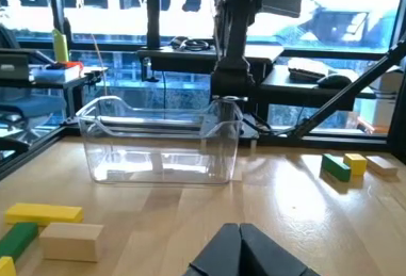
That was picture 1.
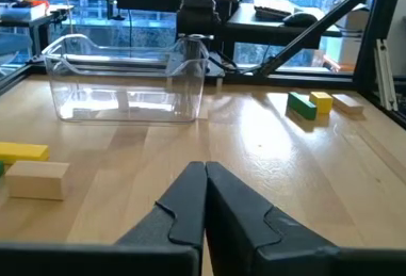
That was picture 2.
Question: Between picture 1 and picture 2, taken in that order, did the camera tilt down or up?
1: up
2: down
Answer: 2: down

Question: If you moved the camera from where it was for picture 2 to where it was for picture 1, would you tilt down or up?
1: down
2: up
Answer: 2: up

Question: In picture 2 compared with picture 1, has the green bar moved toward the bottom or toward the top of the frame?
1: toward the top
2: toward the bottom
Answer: 1: toward the top

